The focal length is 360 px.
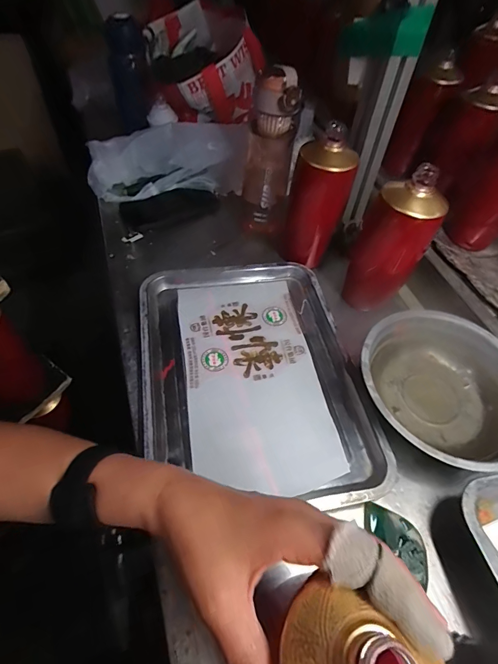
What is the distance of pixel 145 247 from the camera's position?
57.7 centimetres

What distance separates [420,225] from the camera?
1.427 ft

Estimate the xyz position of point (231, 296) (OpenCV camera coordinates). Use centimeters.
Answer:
(-2.5, -5.2, 52.6)

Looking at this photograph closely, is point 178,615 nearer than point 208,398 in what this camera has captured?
Yes

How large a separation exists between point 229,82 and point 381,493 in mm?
688

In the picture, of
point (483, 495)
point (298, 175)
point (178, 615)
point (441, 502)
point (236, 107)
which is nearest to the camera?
point (178, 615)

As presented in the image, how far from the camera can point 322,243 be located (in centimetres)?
57.1

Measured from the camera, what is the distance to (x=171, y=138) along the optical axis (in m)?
0.61

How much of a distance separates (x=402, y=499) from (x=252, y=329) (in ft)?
0.87

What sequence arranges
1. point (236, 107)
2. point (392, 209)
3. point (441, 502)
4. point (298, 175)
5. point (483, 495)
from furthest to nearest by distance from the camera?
point (236, 107) → point (298, 175) → point (392, 209) → point (441, 502) → point (483, 495)

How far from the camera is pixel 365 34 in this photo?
0.45 m

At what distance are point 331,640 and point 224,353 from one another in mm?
330

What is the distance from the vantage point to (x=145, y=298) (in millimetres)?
489

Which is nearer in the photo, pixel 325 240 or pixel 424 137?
pixel 325 240

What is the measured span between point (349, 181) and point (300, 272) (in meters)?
0.14

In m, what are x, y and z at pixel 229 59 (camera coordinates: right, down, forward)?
(-0.034, -0.467, 0.625)

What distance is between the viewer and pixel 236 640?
180mm

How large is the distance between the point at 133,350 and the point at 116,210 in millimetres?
298

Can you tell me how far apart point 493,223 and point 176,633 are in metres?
0.67

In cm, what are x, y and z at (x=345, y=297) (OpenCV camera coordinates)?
(14.9, -5.3, 56.0)

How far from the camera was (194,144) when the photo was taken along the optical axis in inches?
23.09

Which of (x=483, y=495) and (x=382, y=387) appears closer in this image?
(x=483, y=495)

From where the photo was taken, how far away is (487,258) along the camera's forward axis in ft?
1.97
